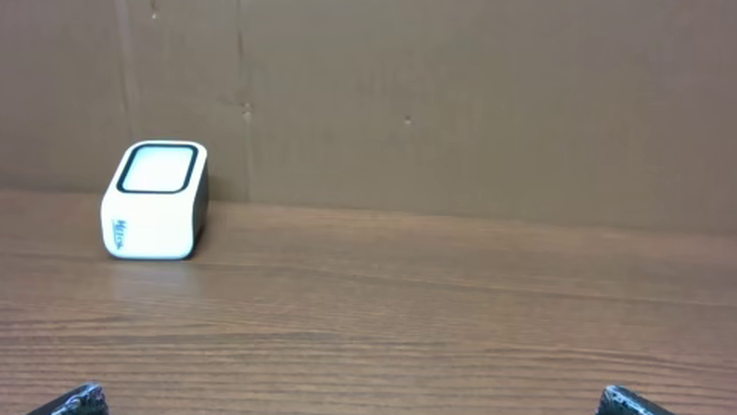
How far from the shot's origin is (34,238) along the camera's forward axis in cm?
52.3

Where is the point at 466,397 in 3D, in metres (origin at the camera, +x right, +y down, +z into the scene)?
(0.069, 0.134, 0.349)

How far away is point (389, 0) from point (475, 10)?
9.3 cm

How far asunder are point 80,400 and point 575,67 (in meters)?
0.592

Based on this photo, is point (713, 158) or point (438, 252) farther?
point (713, 158)

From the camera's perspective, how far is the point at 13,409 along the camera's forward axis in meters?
0.311

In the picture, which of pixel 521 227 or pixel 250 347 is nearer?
pixel 250 347

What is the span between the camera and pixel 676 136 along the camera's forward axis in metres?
0.595

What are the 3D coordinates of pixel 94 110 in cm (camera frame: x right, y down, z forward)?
(-34.2, -12.2, 61.4)

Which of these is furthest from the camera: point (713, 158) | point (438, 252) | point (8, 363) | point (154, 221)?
point (713, 158)

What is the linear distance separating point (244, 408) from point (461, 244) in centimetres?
31.9

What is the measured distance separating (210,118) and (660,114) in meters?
0.528

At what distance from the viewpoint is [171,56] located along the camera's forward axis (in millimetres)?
584

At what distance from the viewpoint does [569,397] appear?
354 millimetres

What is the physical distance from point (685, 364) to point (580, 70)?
1.076 ft

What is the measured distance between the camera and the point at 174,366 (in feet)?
1.175

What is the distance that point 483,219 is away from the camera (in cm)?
63.4

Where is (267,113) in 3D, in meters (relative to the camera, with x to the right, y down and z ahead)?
(-0.123, -0.113, 0.606)

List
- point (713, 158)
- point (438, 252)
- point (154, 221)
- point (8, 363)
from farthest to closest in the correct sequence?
point (713, 158), point (438, 252), point (154, 221), point (8, 363)

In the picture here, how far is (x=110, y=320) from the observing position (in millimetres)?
404

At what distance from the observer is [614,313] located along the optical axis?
45.5 centimetres

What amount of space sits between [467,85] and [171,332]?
1.343 feet

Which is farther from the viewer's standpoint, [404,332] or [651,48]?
[651,48]
